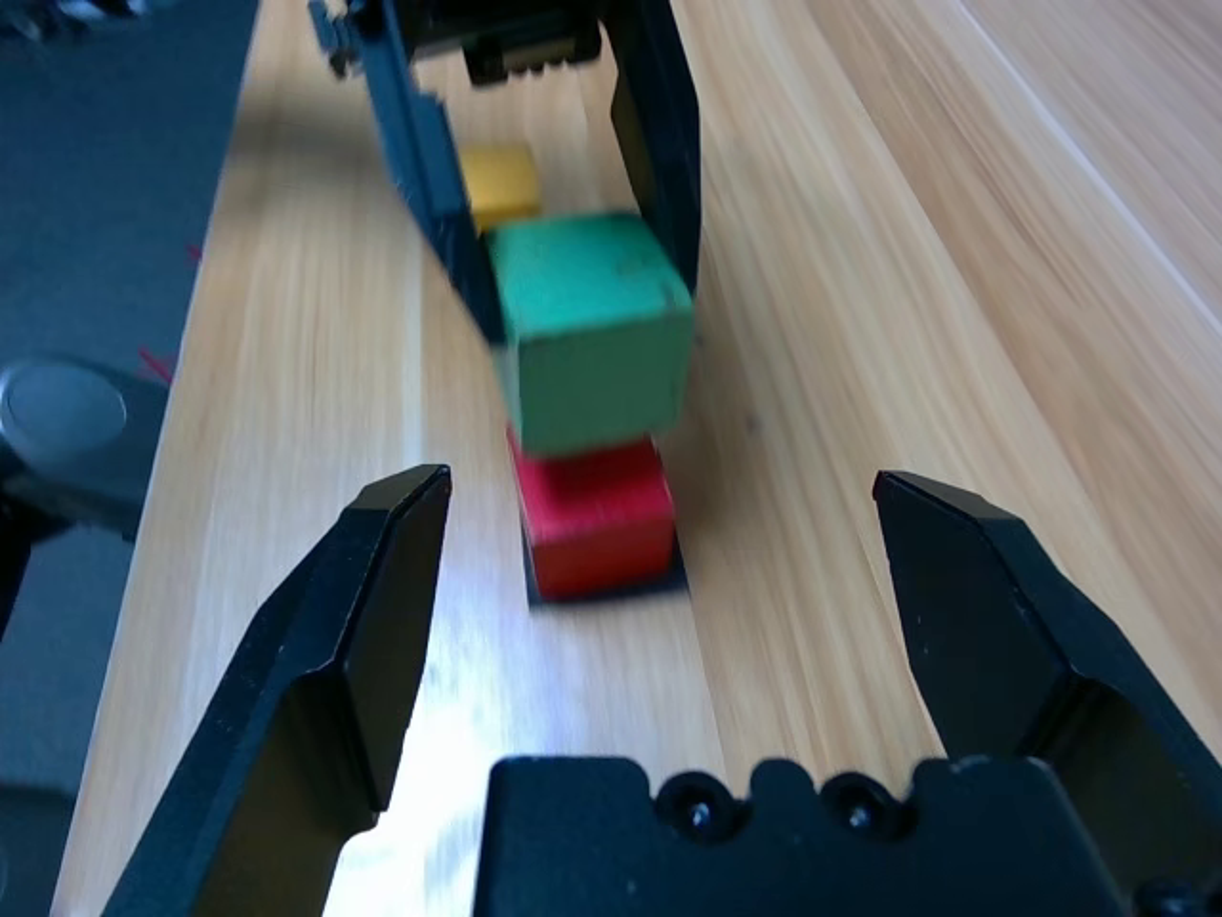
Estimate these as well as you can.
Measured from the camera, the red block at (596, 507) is 0.20 m away.
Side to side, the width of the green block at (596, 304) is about 0.04 m.
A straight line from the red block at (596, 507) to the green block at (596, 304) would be 0.06 m long.
